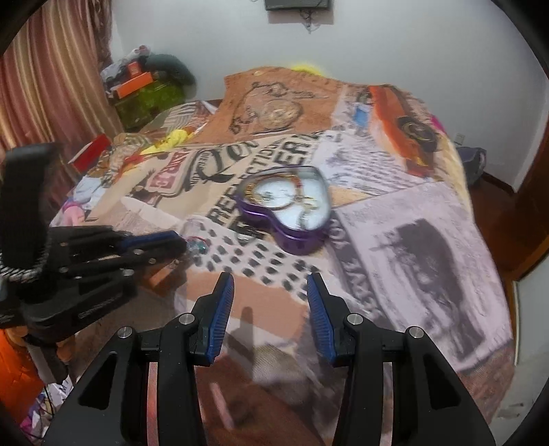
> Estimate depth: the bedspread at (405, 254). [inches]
7.1 inches
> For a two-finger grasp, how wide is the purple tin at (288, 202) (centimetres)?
8.8 centimetres
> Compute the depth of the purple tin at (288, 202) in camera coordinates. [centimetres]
22.0 centimetres
